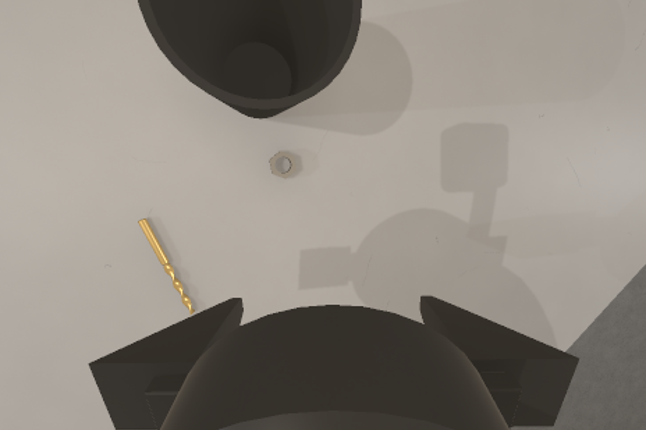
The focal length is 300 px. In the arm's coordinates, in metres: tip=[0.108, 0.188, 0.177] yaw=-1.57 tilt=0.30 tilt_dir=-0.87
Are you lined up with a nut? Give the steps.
Nut: pixel (291, 164)
Where the gripper would land: (303, 247)
Offset right in the picture ≈ -0.007 m
Offset up in the picture ≈ 0.059 m
Picture right, in the arm's axes = (cos(yaw), sin(yaw)) = (cos(-1.57), sin(-1.57)) = (0.001, -1.000)
Picture up, in the arm's axes = (-sin(yaw), cos(yaw)) = (1.000, 0.001)
Move = offset right × picture right + offset up × picture up = -0.007 × (0.001, -1.000) + 0.059 × (1.000, 0.001) = (0.059, 0.007) m
Goal = tip + move = (0.108, 0.188) + (0.059, 0.007) = (0.167, 0.195) m
Length of the move = √(0.059² + 0.007²) = 0.059 m
Lined up (within 0.02 m)? 0.059 ≥ 0.02, so no
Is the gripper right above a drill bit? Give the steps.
Drill bit: pixel (164, 262)
Where the gripper would land: (303, 247)
Offset right in the picture ≈ -0.090 m
Offset up in the picture ≈ -0.001 m
Picture right, in the arm's axes = (cos(yaw), sin(yaw)) = (cos(-1.57), sin(-1.57)) = (0.001, -1.000)
Picture up, in the arm's axes = (-sin(yaw), cos(yaw)) = (1.000, 0.001)
Move = offset right × picture right + offset up × picture up = -0.090 × (0.001, -1.000) + (-0.001) × (1.000, 0.001) = (-0.001, 0.090) m
Goal = tip + move = (0.108, 0.188) + (-0.001, 0.090) = (0.107, 0.278) m
Length of the move = √((-0.001)² + 0.090²) = 0.090 m
Lined up (within 0.02 m)? 0.090 ≥ 0.02, so no
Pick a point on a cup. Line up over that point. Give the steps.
Cup: pixel (252, 18)
Where the gripper would land: (303, 247)
Offset right in the picture ≈ -0.027 m
Offset up in the picture ≈ 0.136 m
Picture right, in the arm's axes = (cos(yaw), sin(yaw)) = (cos(-1.57), sin(-1.57)) = (0.001, -1.000)
Picture up, in the arm's axes = (-sin(yaw), cos(yaw)) = (1.000, 0.001)
Move = offset right × picture right + offset up × picture up = -0.027 × (0.001, -1.000) + 0.136 × (1.000, 0.001) = (0.136, 0.027) m
Goal = tip + move = (0.108, 0.188) + (0.136, 0.027) = (0.244, 0.215) m
Length of the move = √(0.136² + 0.027²) = 0.139 m
Already lined up (within 0.02 m)? 0.139 ≥ 0.02, so no
